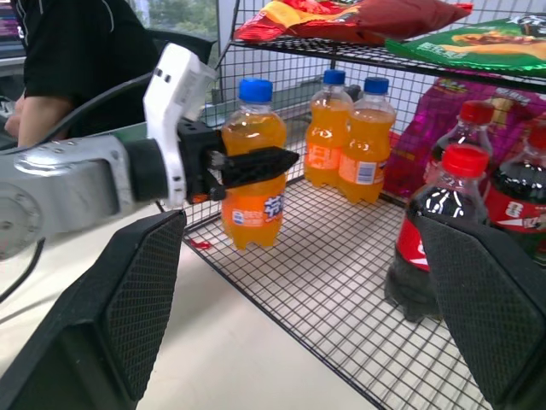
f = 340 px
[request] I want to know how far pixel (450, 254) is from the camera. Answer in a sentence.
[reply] The range from the camera to pixel (450, 254) is 3.3 in.
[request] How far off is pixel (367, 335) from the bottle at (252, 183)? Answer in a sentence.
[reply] Measured in 3D, the distance from the bottle at (252, 183) to pixel (367, 335) is 6.4 in.
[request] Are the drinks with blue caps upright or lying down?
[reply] upright
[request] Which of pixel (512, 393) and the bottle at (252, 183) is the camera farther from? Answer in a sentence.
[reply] Of the two, pixel (512, 393) and the bottle at (252, 183), the farther is the bottle at (252, 183).
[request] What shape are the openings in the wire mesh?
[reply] The openings are small squares.
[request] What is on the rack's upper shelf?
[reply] red and green snack bags
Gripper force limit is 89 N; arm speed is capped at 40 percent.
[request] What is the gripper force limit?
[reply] 89 N
